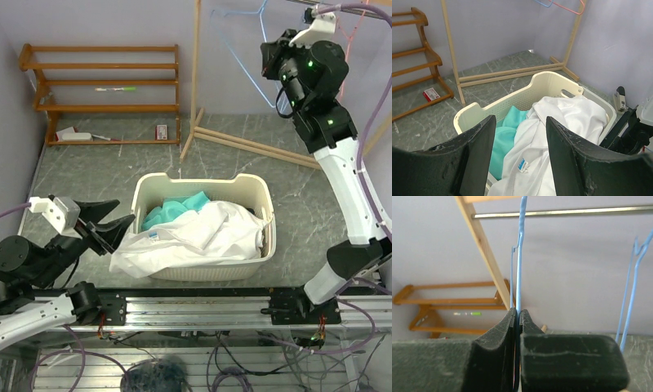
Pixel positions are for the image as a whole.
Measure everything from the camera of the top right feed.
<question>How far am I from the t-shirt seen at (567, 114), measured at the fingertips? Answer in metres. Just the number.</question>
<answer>0.296</answer>
